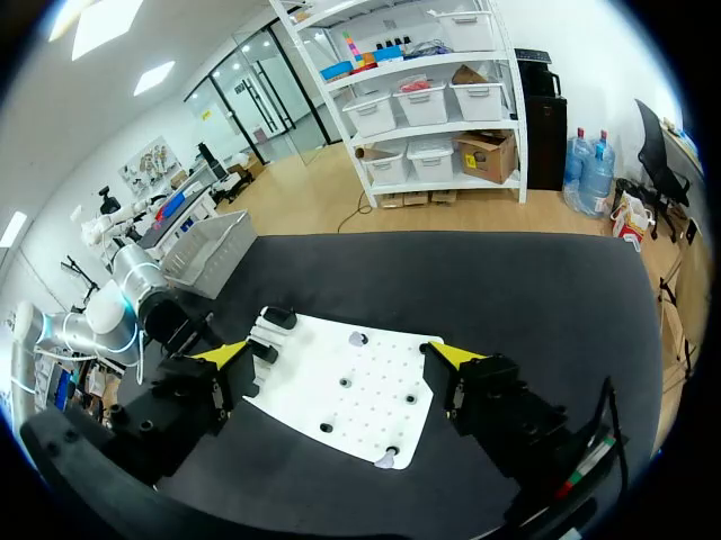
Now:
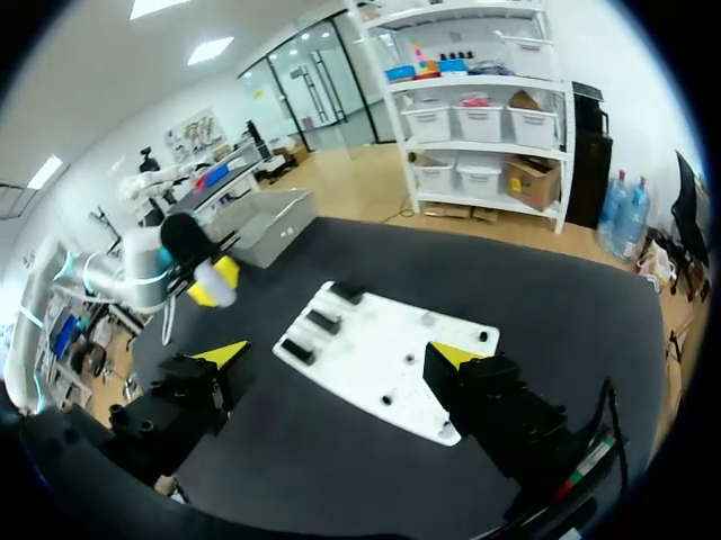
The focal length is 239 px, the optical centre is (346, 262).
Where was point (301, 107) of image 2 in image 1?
[250, 120]
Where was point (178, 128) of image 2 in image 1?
[133, 162]
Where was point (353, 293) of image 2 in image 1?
[285, 317]
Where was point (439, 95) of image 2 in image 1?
[380, 85]
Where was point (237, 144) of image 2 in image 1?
[192, 168]
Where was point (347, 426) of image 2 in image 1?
[297, 454]
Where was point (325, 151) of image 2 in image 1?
[278, 161]
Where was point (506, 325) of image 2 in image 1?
[453, 330]
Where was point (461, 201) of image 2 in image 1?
[417, 188]
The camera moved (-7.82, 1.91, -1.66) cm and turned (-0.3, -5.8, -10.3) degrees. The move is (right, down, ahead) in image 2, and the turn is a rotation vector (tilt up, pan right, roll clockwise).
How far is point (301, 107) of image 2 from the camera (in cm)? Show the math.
Match in image 1: (250, 120)
Lens distortion: too large to triangulate
Depth ~ 360.2 cm
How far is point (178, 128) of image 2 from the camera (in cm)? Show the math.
Match in image 1: (133, 162)
Lens distortion: too large to triangulate
Depth ~ 303.3 cm
